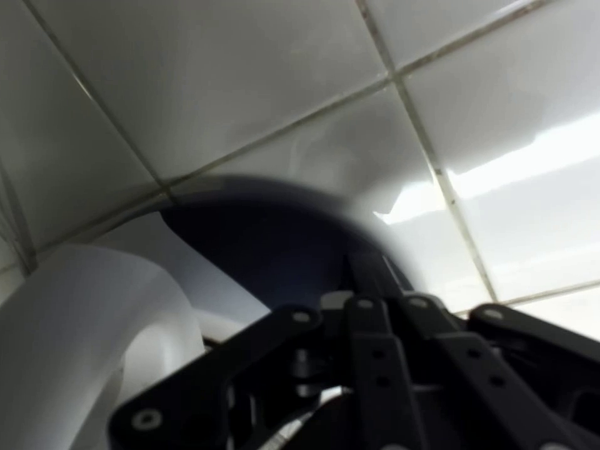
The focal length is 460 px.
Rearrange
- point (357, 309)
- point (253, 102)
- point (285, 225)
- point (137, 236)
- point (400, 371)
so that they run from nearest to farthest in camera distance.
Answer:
point (400, 371) → point (357, 309) → point (253, 102) → point (285, 225) → point (137, 236)

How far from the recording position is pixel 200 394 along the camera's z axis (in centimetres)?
9.1

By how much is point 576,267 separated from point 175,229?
0.17 metres

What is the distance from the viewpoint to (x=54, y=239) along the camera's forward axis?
243 mm

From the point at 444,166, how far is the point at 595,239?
0.07 m

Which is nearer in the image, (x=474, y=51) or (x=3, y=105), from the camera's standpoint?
(x=474, y=51)

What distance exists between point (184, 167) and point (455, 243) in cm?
12.0

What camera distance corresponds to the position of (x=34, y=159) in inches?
8.44

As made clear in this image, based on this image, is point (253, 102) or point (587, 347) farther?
point (253, 102)

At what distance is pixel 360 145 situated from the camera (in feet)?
0.58

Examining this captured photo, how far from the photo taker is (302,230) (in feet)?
0.65

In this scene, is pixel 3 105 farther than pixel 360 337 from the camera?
Yes

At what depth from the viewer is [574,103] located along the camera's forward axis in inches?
6.00

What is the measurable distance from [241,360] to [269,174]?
0.10 metres

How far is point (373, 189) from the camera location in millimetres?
185

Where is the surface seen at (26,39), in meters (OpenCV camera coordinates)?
(-0.109, -0.074, 0.180)

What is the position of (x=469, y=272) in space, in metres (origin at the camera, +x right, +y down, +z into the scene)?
(0.072, 0.020, 0.199)

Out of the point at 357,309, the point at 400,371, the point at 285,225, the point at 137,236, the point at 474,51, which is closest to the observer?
the point at 400,371

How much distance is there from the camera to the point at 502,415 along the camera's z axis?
79mm

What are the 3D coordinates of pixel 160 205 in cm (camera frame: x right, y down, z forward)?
(-6.6, -0.9, 21.4)

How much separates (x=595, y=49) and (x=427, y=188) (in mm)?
68

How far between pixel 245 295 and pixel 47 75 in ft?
0.42

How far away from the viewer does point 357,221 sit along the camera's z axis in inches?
7.72
